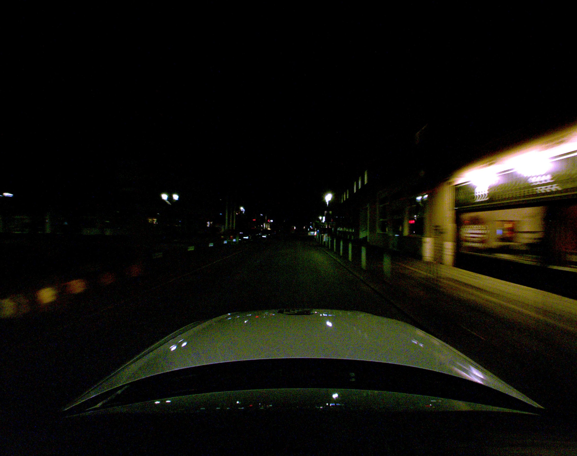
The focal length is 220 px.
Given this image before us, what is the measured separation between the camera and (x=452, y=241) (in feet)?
27.5

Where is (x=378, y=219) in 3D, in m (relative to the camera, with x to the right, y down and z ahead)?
(6.92, -0.54, 17.31)

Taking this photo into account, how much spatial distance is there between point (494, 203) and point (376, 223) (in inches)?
464

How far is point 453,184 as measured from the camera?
27.4ft

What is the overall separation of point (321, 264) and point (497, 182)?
6.18 metres

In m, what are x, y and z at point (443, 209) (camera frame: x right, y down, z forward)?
(6.26, -0.72, 8.92)

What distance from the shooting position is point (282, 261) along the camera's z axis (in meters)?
10.0

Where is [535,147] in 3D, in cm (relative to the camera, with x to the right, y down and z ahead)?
(604, -194, 537)

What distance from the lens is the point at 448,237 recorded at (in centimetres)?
849

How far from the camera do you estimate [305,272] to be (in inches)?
297

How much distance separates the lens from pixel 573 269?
454 centimetres

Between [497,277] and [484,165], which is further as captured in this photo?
[484,165]

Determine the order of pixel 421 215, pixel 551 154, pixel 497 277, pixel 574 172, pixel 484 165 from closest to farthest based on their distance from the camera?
pixel 574 172 → pixel 551 154 → pixel 497 277 → pixel 484 165 → pixel 421 215

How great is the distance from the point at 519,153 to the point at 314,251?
34.6 ft

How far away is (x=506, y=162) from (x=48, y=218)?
138 ft

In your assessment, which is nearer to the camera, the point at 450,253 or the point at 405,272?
the point at 405,272

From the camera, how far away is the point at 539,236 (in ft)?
17.2

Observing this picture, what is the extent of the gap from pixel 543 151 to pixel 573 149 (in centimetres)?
60

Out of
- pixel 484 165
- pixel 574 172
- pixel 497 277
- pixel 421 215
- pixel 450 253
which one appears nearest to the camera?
pixel 574 172

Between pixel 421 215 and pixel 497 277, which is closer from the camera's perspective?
pixel 497 277

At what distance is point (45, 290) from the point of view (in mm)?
4550

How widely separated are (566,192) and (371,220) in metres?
14.9

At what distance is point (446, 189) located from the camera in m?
8.65
